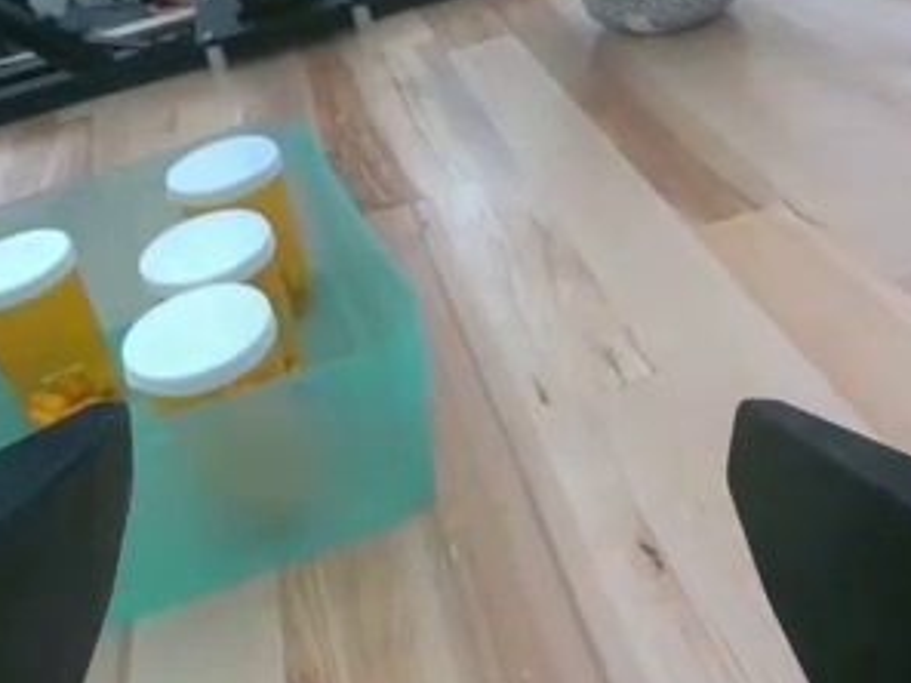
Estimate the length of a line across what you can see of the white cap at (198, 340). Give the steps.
True size ≈ 4.2 cm
Opposite edges: (125, 365), (271, 317)
Apparent size = √((271 - 125)² + (365 - 317)²) = 154 px
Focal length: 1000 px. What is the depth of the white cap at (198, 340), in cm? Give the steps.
Depth = focal length × true size / apparent size = 1000 × 4.2 / 154 = 27.3 cm
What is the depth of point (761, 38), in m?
0.526
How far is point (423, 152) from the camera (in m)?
0.510
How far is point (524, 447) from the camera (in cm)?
31.0
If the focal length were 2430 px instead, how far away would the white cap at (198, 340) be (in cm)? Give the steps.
Depth = focal length × true size / apparent size = 2430 × 4.2 / 154 = 66.3 cm
